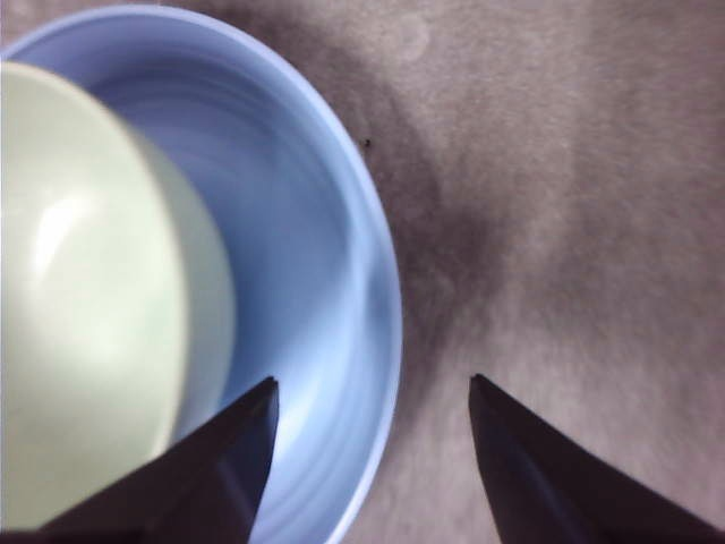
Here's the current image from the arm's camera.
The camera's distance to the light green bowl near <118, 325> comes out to 7.2 inches.
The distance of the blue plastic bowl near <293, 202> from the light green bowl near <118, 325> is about 3.1 inches.
